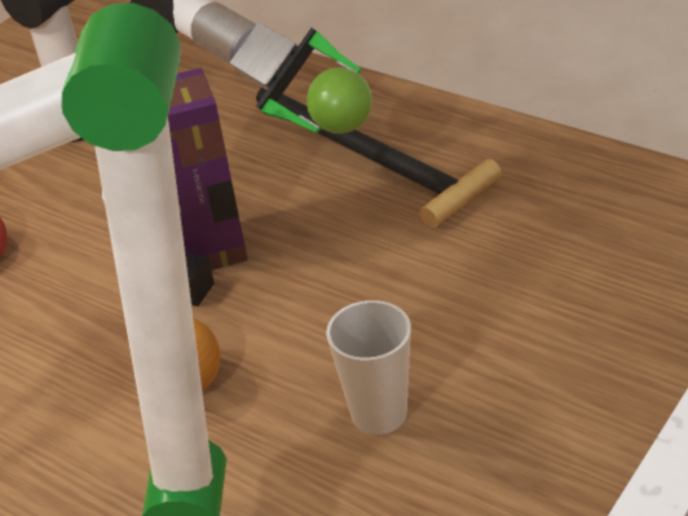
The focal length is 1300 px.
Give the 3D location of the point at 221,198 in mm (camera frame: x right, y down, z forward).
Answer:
(-129, -63, 1365)

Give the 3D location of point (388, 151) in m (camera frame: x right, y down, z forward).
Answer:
(0.052, -0.123, 1.510)

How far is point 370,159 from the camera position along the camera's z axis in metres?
1.534

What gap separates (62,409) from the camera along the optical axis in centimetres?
128.8

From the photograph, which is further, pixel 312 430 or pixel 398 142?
pixel 398 142

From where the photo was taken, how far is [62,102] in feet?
2.373

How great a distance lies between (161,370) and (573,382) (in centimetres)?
50.5

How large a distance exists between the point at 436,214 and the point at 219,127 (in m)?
0.266

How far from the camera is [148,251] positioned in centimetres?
80.8

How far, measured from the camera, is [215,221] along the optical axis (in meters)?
1.382

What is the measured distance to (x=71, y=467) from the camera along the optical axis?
122.9cm

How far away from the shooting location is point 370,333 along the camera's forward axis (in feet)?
3.981

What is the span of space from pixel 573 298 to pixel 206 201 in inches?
15.53

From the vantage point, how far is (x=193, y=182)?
1.342 metres

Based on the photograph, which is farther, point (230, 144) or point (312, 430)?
point (230, 144)

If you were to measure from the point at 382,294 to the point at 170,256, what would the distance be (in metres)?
0.568

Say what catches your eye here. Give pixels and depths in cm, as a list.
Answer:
- cup (373,376): 115.6 cm
- box (203,173): 133.9 cm
- hammer (410,168): 148.7 cm
